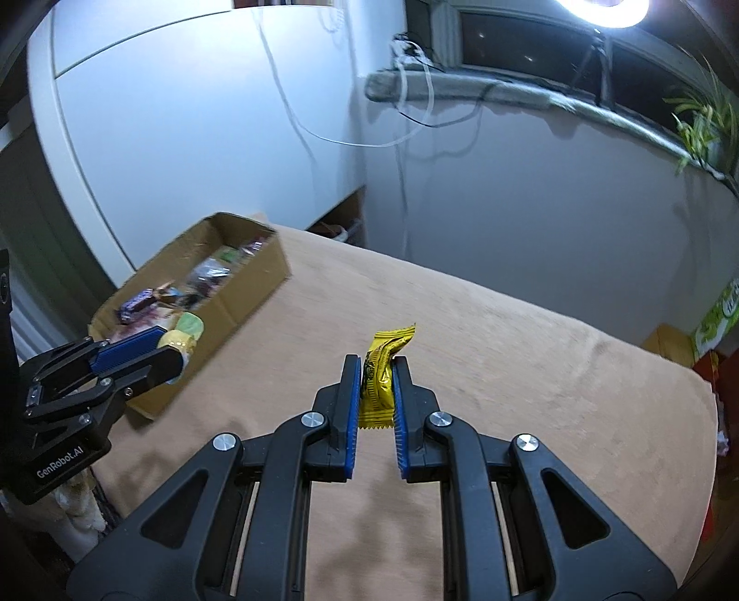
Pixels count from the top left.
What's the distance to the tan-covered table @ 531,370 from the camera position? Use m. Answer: The tan-covered table @ 531,370 sits about 0.225 metres away.
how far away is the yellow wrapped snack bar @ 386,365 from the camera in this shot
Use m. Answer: The yellow wrapped snack bar @ 386,365 sits about 0.113 metres away.
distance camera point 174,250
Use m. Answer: Depth: 0.334 metres.
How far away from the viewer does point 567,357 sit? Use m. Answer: 0.227 metres from the camera.
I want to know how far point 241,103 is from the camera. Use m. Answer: 0.369 metres.
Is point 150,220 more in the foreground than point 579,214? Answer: yes
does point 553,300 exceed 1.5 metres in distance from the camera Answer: no
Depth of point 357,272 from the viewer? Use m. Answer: Looks like 0.331 metres.
